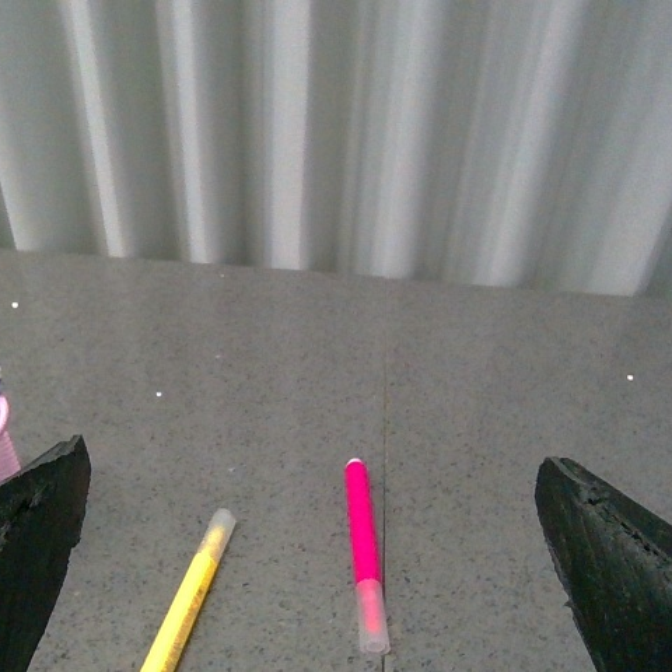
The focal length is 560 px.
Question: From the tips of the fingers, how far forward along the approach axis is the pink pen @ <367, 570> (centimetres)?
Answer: 13.9 centimetres.

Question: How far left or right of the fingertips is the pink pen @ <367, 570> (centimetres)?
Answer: Right by 4.9 centimetres.

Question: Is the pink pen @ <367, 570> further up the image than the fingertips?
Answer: No.

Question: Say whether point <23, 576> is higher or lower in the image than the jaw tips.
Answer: Lower.

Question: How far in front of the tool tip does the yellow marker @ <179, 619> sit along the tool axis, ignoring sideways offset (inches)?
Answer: 4.2 inches.

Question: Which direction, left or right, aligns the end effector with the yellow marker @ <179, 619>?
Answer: Left.

